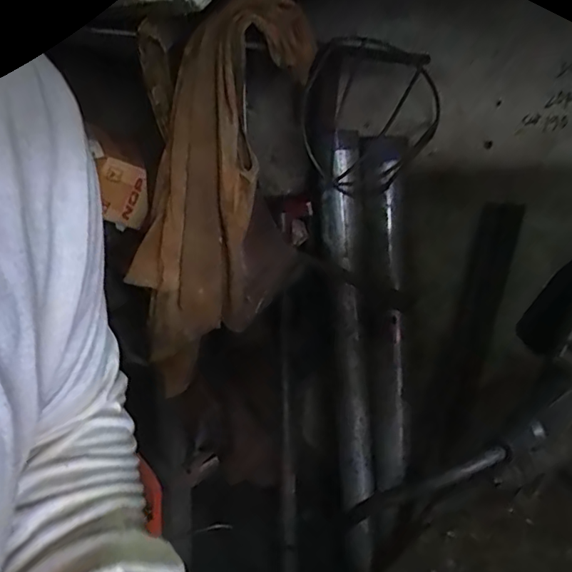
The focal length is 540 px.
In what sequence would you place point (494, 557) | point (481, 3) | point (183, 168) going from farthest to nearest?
point (481, 3), point (183, 168), point (494, 557)

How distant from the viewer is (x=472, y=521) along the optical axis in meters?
0.428

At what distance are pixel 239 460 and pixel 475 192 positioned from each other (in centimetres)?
68.9

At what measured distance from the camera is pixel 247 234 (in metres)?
0.764

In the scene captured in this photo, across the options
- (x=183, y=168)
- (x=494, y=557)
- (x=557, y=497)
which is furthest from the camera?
(x=183, y=168)

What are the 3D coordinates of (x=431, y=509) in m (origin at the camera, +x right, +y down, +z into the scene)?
(0.116, 0.178, 0.433)

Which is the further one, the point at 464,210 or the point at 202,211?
the point at 464,210

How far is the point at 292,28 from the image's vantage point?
673mm

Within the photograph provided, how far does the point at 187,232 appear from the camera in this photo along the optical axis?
2.399 ft

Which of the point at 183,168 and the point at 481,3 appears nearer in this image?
the point at 183,168

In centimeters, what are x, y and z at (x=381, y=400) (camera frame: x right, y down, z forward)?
(19.0, 22.7, 107.9)

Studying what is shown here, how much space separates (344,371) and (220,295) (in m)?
0.418

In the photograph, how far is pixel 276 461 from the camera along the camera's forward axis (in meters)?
1.092

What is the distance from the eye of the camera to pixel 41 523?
0.940ft

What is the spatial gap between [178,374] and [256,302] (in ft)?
0.527

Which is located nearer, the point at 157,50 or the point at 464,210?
the point at 157,50

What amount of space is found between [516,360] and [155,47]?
34.18 inches

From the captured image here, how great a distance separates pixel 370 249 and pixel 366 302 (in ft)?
0.332

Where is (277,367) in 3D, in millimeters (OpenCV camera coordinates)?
(-17, 166, 1102)

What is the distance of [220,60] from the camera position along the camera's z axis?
0.643 metres

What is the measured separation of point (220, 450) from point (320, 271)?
39.4cm

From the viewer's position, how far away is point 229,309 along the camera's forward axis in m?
0.780

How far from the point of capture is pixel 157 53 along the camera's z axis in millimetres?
708
